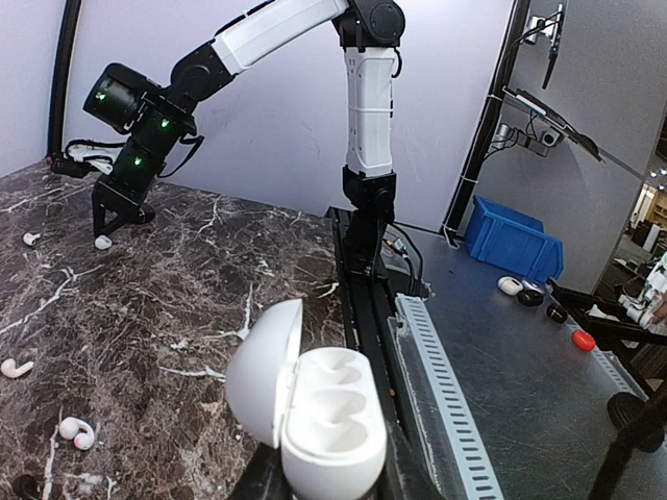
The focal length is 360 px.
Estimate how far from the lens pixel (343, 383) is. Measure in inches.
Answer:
3.6
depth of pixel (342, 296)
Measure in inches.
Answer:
18.9
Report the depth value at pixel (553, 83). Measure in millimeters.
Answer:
823
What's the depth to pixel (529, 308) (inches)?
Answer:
23.0
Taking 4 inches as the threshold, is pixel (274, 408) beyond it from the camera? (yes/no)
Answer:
No
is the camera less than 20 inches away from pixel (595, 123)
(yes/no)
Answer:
No
